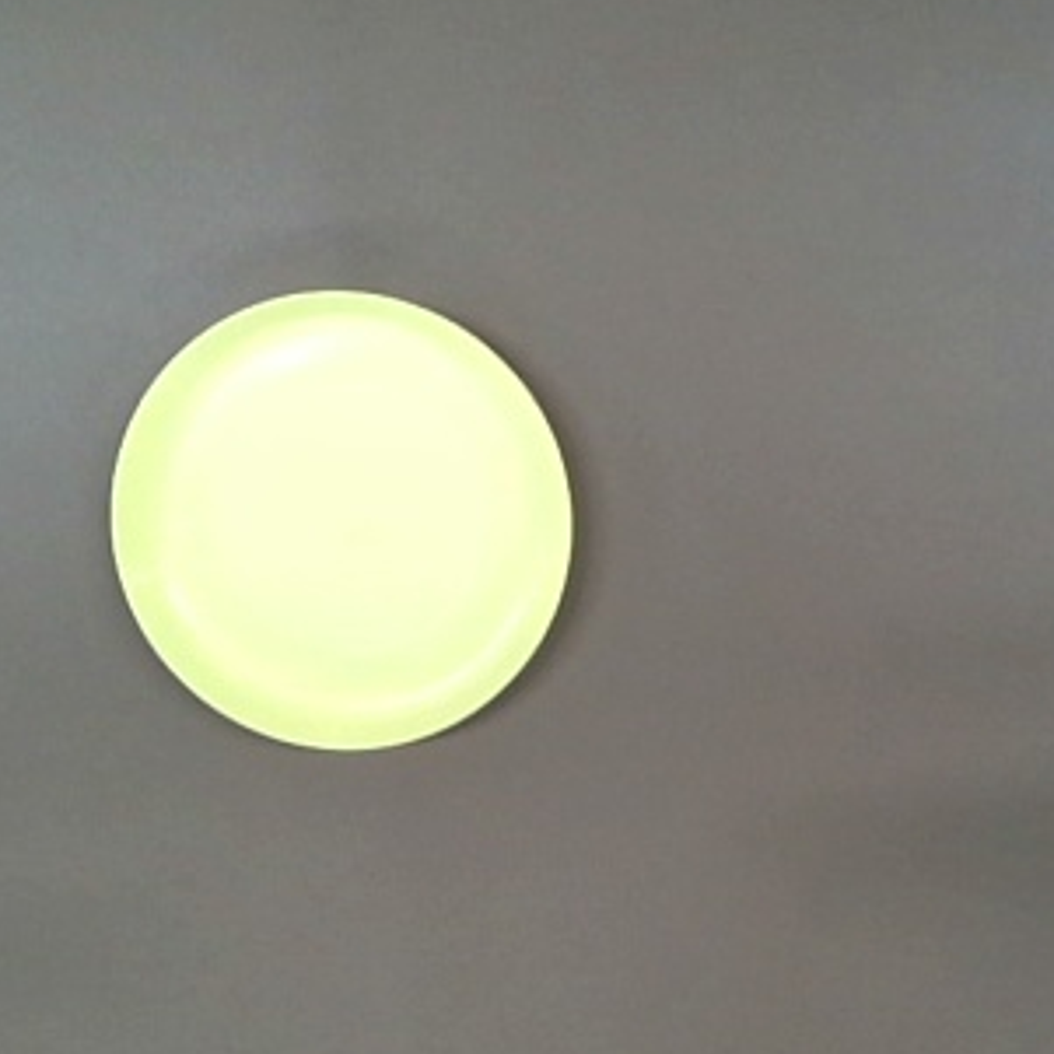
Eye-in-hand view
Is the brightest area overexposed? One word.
Yes
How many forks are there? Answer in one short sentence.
There are no forks in view.
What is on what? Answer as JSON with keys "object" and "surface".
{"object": "yellow-green plate", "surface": "plain grey surface"}
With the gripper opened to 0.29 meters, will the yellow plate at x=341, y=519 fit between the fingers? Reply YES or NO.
YES
